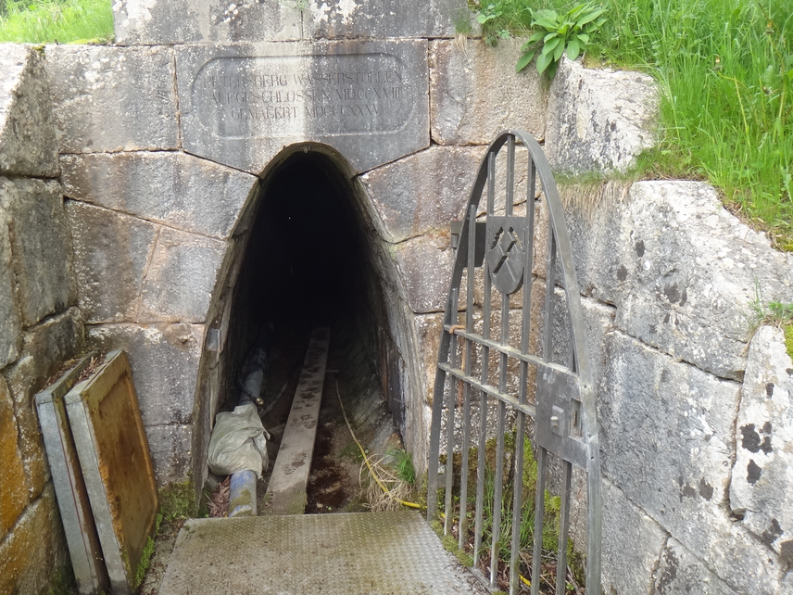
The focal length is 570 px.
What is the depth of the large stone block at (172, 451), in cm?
298.4
